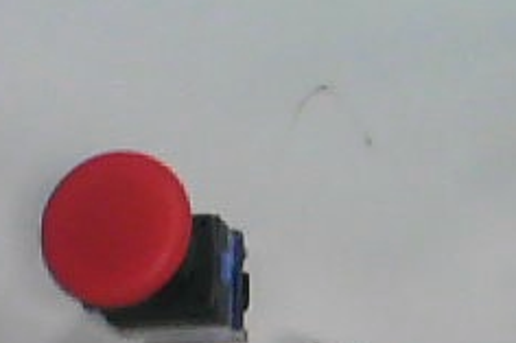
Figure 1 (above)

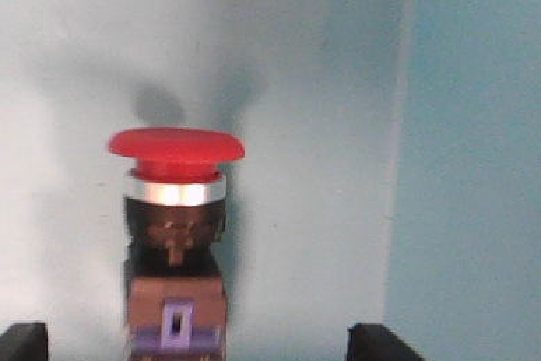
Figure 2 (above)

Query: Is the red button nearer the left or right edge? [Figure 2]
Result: Left.
